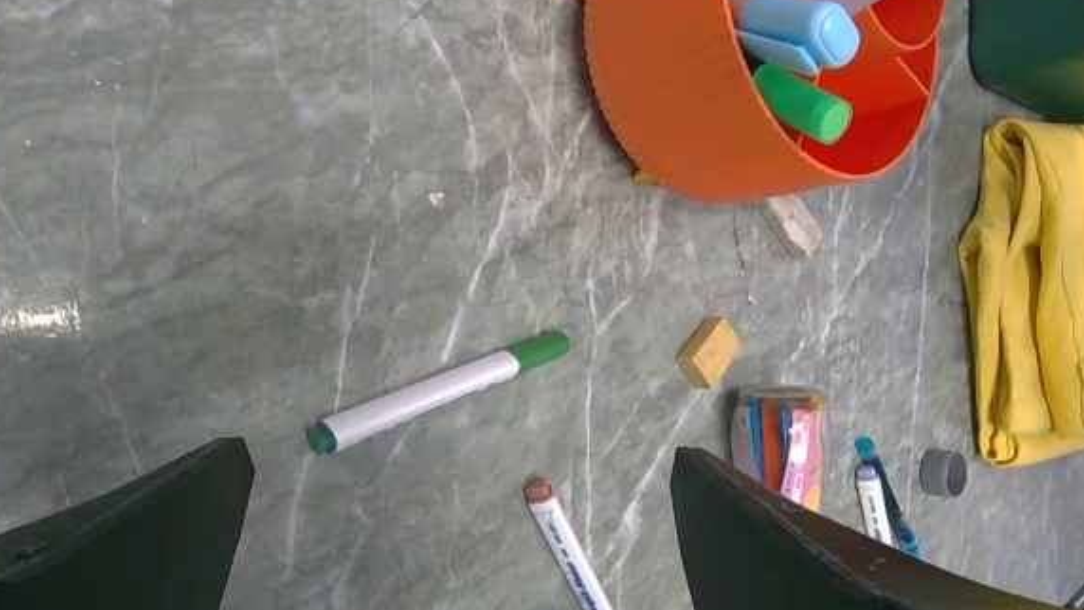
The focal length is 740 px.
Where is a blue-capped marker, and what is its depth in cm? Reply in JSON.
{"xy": [804, 35], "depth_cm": 23.4}
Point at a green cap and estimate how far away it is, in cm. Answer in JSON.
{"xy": [804, 107], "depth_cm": 26.2}
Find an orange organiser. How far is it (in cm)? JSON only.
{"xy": [686, 112], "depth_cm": 29.4}
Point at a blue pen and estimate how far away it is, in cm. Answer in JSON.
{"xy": [867, 448], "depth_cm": 46.6}
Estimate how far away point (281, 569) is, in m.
0.274
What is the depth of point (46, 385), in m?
0.233
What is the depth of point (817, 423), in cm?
37.0
